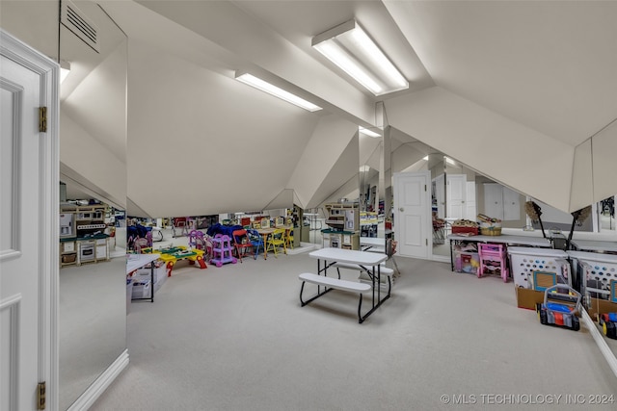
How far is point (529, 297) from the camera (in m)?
3.21
